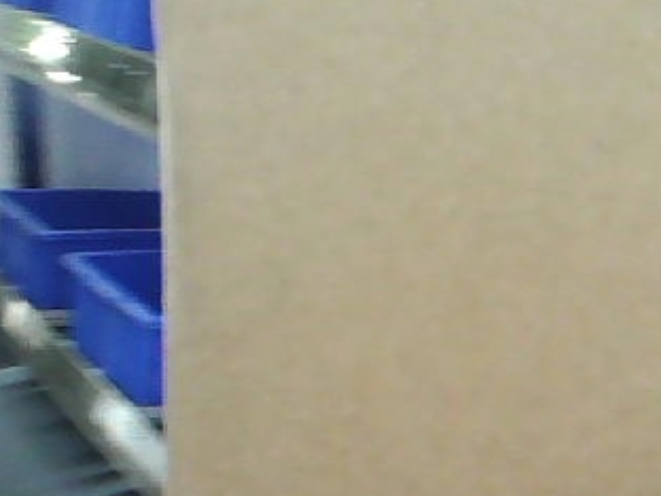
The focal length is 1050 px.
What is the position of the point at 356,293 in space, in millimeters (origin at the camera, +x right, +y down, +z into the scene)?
(2, 4, 83)

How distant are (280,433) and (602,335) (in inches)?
1.05

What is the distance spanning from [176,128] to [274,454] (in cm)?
2.7

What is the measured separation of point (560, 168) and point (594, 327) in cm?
1.3

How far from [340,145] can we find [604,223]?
0.072 ft

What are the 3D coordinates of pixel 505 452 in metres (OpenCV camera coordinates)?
(0.014, 0.016, 0.082)

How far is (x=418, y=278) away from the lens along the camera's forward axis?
0.083 m

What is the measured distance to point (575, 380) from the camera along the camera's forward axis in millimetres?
82

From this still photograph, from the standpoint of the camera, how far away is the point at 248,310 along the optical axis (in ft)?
0.274

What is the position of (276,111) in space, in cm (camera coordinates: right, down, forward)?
(-0.4, -1.1, 8.3)

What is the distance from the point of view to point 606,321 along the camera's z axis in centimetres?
8.2

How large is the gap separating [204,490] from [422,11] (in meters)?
0.041

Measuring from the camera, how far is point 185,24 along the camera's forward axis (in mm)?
83

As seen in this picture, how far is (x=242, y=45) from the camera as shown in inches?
3.27

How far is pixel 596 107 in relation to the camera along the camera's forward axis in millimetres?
81

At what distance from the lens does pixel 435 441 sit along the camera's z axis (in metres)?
0.082

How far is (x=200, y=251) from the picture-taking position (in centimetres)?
8.4

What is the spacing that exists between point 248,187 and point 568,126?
2.6 cm
